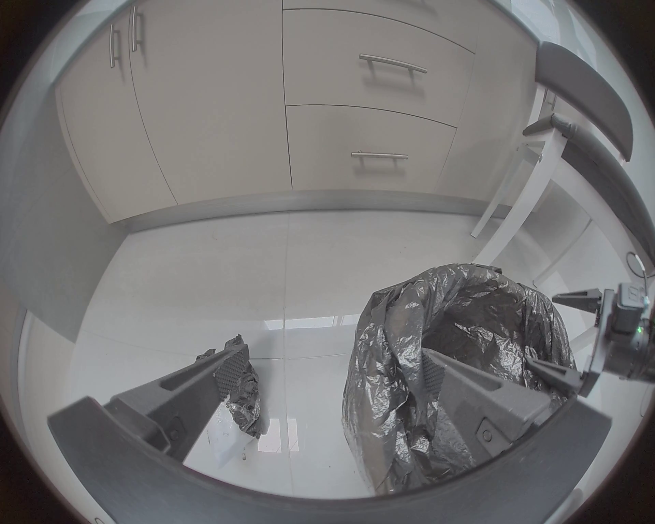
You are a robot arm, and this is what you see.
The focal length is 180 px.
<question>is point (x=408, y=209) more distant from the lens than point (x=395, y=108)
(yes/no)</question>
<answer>yes</answer>
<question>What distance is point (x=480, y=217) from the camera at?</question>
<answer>Its depth is about 66.9 cm.</answer>
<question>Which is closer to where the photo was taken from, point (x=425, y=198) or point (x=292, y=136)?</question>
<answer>point (x=292, y=136)</answer>
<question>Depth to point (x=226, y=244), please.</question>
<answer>It's 48.9 cm away.</answer>
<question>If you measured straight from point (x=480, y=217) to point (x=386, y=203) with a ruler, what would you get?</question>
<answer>52.8 cm</answer>
